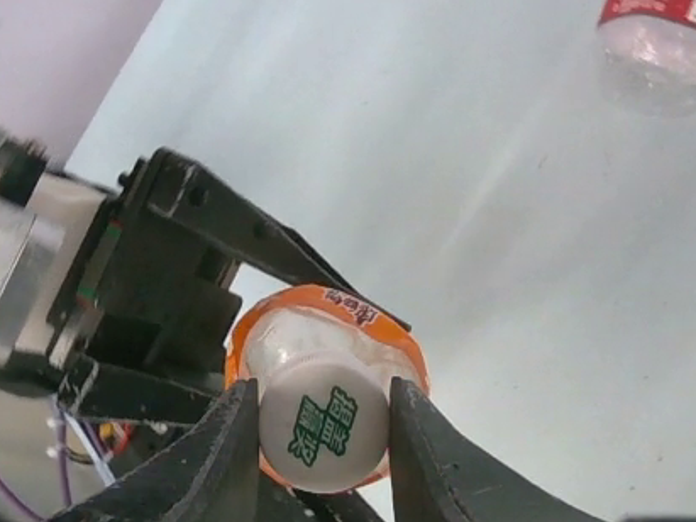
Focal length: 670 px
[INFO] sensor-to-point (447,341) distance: 41.9cm
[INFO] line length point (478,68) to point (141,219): 30.9cm
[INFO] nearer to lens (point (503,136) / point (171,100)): Point (503,136)
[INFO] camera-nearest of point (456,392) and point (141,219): Point (141,219)
